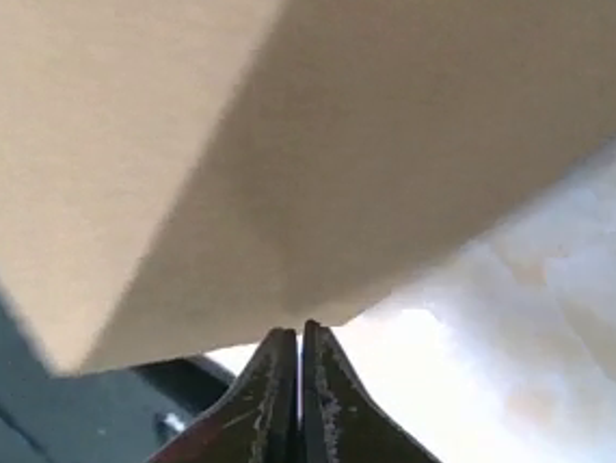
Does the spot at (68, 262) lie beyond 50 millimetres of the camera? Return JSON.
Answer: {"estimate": true}
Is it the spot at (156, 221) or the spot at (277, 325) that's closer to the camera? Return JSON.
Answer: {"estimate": "spot at (156, 221)"}
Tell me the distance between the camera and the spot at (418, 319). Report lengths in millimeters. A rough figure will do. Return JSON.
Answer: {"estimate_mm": 170}
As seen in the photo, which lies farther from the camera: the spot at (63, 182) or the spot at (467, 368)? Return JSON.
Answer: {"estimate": "spot at (467, 368)"}
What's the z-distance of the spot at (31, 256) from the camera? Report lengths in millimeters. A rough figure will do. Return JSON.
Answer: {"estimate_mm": 129}
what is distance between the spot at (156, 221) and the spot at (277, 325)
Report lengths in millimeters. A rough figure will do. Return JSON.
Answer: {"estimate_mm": 41}
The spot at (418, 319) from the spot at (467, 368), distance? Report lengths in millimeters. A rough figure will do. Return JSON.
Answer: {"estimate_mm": 14}
